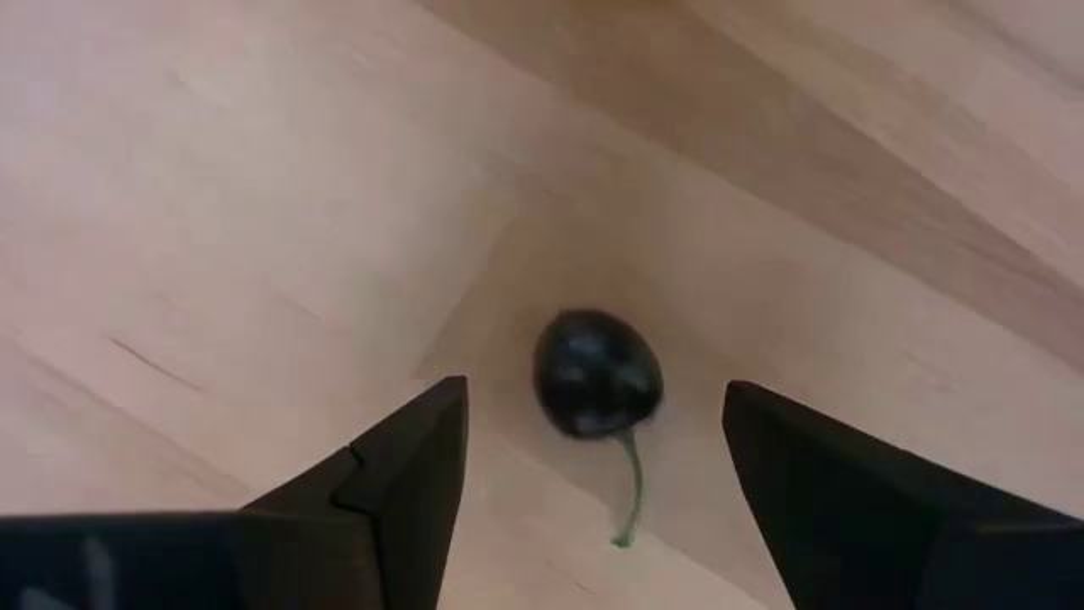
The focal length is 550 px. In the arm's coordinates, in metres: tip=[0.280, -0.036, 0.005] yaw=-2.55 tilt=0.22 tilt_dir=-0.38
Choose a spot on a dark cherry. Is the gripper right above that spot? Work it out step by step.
Dark cherry: pixel (597, 377)
Spot straight below the gripper: (591, 394)
Offset right in the picture ≈ 0.001 m
Offset up in the picture ≈ 0.004 m
Picture right, in the arm's axes = (cos(yaw), sin(yaw)) = (cos(-2.55), sin(-2.55)) = (-0.830, -0.558)
Picture up, in the arm's axes = (-sin(yaw), cos(yaw)) = (0.558, -0.830)
Move = offset right * picture right + offset up * picture up = 0.001 * (-0.830, -0.558) + 0.004 * (0.558, -0.830) = (0.001, -0.004) m
New position = tip + move = (0.280, -0.036) + (0.001, -0.004) = (0.281, -0.040) m
Distance to move = sqrt(0.001^2 + (-0.004)^2) = 0.004 m
Lined up (within 0.02 m)? 0.004 < 0.02, so yes
